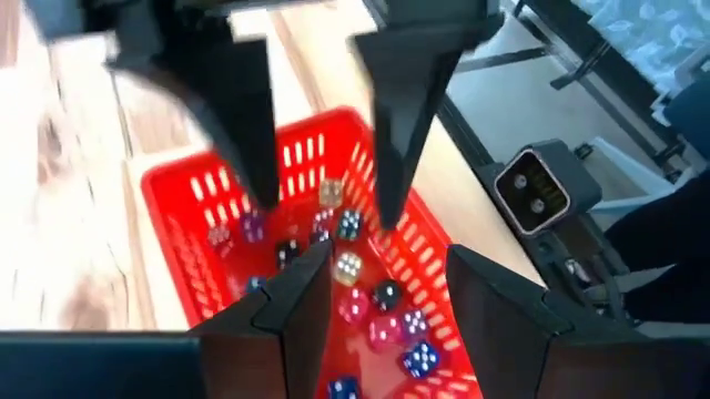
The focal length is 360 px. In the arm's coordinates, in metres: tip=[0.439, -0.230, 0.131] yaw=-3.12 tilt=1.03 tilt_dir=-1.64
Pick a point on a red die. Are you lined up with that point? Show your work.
Red die: at (353, 306)
Going straight down, the gripper lands at: (349, 355)
Gap right in the picture ≈ 0.001 m
Gap up in the picture ≈ 0.024 m
Picture right, in the arm's axes = (cos(yaw), sin(yaw)) = (cos(-3.12), sin(-3.12)) = (-1.000, -0.022)
Picture up, in the arm's axes = (-sin(yaw), cos(yaw)) = (0.022, -1.000)
Move = gap right × picture right + gap up × picture up = 0.001 × (-1.000, -0.022) + 0.024 × (0.022, -1.000) = (0.000, -0.024) m
New position = tip + move = (0.439, -0.230) + (0.000, -0.024) = (0.439, -0.254) m
Length of the move = √(0.000² + (-0.024)²) = 0.024 m
Lined up (within 0.02 m)? 0.024 ≥ 0.02, so no
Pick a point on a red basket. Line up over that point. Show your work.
Red basket: at (195, 197)
Going straight down, the gripper lands at: (349, 355)
Gap right in the picture ≈ -0.086 m
Gap up in the picture ≈ 0.063 m
Picture right, in the arm's axes = (cos(yaw), sin(yaw)) = (cos(-3.12), sin(-3.12)) = (-1.000, -0.022)
Picture up, in the arm's axes = (-sin(yaw), cos(yaw)) = (0.022, -1.000)
Move = gap right × picture right + gap up × picture up = -0.086 × (-1.000, -0.022) + 0.063 × (0.022, -1.000) = (0.087, -0.061) m
New position = tip + move = (0.439, -0.230) + (0.087, -0.061) = (0.526, -0.291) m
Length of the move = √(0.087² + (-0.061)²) = 0.106 m
Already lined up (within 0.02 m)? 0.106 ≥ 0.02, so no
